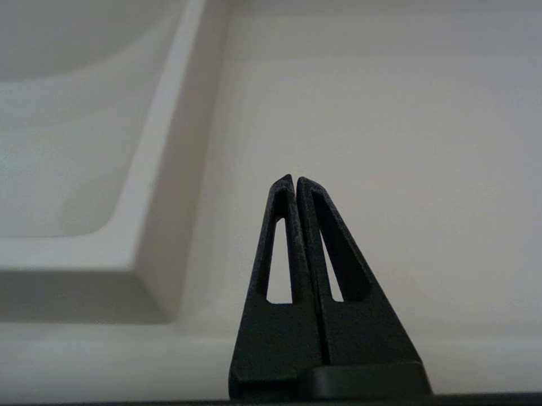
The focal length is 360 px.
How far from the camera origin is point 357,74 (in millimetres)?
309

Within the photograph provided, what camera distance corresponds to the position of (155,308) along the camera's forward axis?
0.18 metres

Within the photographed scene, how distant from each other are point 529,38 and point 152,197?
357 millimetres

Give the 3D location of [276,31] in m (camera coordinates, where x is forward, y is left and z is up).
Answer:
(0.356, -0.006, 0.169)

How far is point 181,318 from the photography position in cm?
19.8

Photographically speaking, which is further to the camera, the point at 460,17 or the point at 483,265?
the point at 460,17

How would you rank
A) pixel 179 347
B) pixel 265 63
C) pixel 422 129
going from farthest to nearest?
pixel 265 63 → pixel 422 129 → pixel 179 347

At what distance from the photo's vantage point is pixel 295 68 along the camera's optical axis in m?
0.32

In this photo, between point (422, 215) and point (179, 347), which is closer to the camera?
point (179, 347)

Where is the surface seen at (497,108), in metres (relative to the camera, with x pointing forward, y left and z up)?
(0.275, -0.173, 0.072)

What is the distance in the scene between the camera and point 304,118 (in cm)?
28.2

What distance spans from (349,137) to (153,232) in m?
0.16

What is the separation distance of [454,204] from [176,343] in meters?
0.18

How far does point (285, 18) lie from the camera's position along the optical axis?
1.212 feet

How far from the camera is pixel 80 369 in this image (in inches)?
7.35

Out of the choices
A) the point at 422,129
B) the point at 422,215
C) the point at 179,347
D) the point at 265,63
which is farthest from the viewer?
the point at 265,63

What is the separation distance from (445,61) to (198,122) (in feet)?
0.72

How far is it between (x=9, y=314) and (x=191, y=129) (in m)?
0.15

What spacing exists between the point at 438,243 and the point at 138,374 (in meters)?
0.18

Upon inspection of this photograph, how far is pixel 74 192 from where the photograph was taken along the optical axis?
28.7 centimetres

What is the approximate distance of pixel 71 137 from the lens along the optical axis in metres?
0.33

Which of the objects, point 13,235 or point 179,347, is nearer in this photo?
point 179,347

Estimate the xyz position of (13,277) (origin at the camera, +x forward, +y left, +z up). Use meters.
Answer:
(0.164, 0.117, -0.034)
